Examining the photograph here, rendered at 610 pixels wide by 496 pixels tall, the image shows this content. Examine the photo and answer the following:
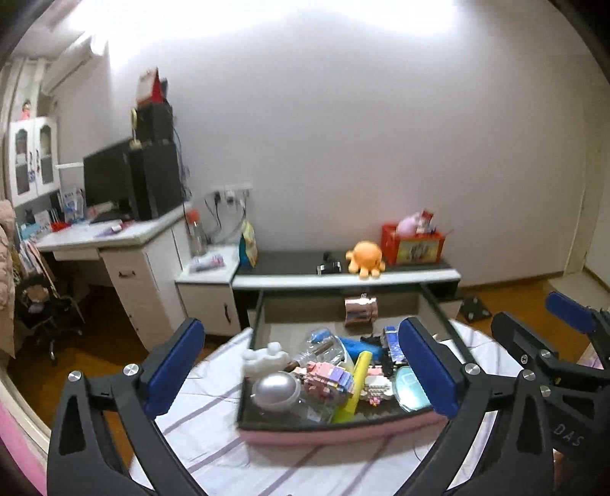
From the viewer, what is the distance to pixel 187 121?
105.8 centimetres

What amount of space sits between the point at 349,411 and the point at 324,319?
0.187 meters

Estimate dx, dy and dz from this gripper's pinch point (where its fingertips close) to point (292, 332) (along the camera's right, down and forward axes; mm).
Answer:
(-11, 92, 221)

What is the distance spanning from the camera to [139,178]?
85.9 centimetres

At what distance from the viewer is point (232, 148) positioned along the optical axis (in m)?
1.133

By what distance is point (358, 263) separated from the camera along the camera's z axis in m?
1.079

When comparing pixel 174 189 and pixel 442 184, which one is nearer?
pixel 174 189

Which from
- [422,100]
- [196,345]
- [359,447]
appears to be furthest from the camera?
[422,100]

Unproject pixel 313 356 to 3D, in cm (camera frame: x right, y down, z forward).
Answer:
(1.5, 11.2, 23.3)

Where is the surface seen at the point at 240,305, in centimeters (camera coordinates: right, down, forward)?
(-28.5, 25.9, 109.2)

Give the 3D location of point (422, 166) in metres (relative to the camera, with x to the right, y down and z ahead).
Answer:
(0.708, -0.485, 1.151)

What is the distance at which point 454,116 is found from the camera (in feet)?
3.310

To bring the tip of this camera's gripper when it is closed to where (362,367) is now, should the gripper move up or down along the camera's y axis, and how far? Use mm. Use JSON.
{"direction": "down", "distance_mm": 93}

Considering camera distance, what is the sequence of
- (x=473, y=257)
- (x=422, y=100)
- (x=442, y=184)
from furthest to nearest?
(x=473, y=257) > (x=442, y=184) > (x=422, y=100)

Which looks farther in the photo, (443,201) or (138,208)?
(443,201)

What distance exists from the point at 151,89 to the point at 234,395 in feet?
4.112

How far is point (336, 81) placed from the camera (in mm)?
980

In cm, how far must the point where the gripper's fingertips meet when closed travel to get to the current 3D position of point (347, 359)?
15.2

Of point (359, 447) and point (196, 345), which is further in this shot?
point (359, 447)

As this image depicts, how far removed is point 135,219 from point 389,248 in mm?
1308

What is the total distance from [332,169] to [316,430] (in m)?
1.181

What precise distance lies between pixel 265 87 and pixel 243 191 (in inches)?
22.92

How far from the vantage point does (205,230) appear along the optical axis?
1.303 meters

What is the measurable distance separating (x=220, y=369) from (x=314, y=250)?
43.43 inches

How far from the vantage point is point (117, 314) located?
4.432 feet

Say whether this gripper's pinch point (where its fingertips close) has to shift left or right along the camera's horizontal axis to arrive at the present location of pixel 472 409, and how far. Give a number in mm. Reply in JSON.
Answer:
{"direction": "right", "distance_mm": 53}

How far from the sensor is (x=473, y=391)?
0.051 meters
